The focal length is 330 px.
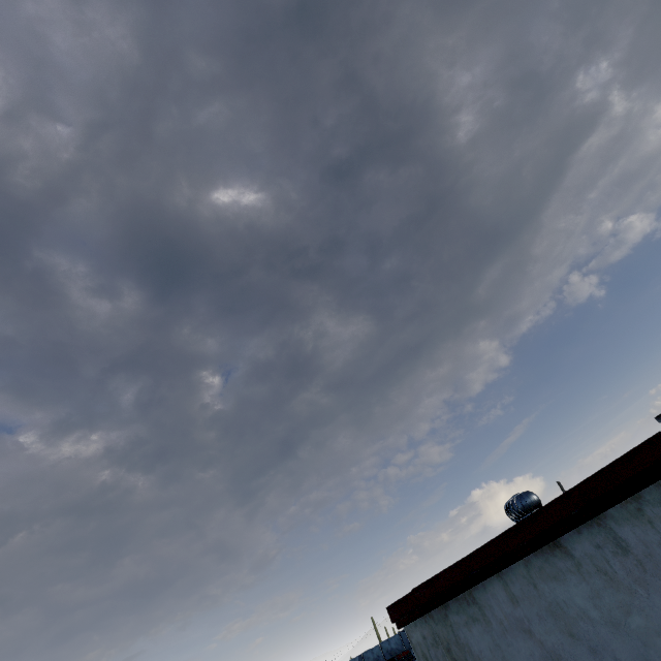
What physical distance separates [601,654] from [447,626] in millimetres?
1585

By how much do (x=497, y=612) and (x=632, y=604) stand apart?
50.6 inches

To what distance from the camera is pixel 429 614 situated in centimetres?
409

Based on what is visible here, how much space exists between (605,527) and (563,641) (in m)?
1.16

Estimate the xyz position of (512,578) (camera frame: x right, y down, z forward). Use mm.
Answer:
(1900, 2589, 3445)

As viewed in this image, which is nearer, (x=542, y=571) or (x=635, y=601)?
(x=635, y=601)

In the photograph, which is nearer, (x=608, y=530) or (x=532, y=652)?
(x=608, y=530)

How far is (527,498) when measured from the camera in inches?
215

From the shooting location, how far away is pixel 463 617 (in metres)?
3.77

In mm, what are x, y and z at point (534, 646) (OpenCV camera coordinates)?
(1979, 3062, 3207)

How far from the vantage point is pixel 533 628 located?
3.24 metres

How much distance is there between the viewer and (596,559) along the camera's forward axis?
9.71 ft

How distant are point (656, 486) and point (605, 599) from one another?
1.09 meters

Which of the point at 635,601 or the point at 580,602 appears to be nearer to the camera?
the point at 635,601

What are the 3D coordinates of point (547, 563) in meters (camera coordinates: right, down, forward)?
(2.13, 2.28, 3.23)

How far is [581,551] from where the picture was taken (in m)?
3.05

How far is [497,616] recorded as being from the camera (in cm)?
350

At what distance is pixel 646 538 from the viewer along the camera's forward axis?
8.98ft

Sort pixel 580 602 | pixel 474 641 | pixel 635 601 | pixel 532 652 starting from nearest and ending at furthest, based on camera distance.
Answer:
pixel 635 601
pixel 580 602
pixel 532 652
pixel 474 641

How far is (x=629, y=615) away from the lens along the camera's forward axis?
2740mm

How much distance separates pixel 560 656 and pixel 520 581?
571 mm

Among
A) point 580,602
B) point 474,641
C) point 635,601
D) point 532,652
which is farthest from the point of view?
point 474,641

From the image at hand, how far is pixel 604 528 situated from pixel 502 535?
935 millimetres
